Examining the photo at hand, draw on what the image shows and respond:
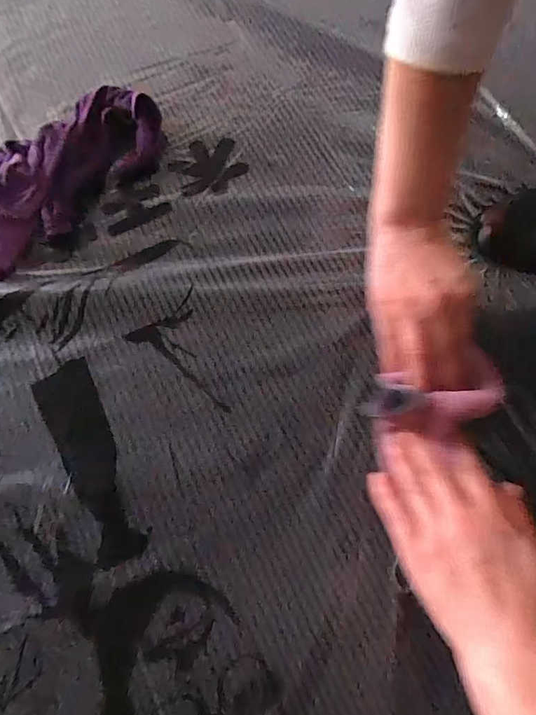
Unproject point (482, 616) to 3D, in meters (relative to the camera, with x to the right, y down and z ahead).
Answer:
(0.130, 0.157, 0.234)

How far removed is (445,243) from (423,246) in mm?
17

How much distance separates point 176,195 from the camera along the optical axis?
0.398 meters

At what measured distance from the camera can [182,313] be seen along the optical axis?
36.0 centimetres

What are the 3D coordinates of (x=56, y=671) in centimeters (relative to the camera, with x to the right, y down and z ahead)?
(-15.4, 22.8, 28.4)

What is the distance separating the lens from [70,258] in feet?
1.230

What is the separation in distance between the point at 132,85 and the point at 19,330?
29.8 centimetres

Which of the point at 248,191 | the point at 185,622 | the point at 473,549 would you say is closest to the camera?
the point at 473,549

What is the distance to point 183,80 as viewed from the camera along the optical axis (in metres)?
0.438

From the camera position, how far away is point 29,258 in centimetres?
37.1

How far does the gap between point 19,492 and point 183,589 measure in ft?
0.506

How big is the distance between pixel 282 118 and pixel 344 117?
0.069 metres

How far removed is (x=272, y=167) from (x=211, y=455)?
0.296m

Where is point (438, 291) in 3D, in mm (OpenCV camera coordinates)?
(131, -51, 297)

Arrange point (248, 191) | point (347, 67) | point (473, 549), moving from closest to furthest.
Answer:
1. point (473, 549)
2. point (248, 191)
3. point (347, 67)

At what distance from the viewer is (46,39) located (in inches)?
18.02

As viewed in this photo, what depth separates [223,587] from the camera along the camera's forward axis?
0.302 m

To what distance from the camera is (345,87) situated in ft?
1.439

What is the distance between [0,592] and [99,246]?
301 mm

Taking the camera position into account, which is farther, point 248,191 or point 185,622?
point 248,191

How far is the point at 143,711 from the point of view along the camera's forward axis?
0.279 meters

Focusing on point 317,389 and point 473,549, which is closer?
point 473,549
